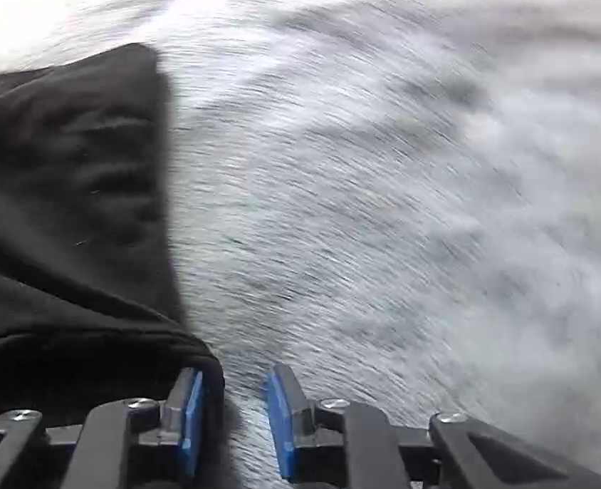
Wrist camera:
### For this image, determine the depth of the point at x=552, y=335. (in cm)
Maybe 16.5 centimetres.

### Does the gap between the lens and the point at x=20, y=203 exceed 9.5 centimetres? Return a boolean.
true

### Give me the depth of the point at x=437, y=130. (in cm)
The depth is 23.4 centimetres.

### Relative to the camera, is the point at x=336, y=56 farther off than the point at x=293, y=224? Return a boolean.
true

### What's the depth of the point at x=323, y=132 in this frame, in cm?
It's about 23.4 centimetres away.

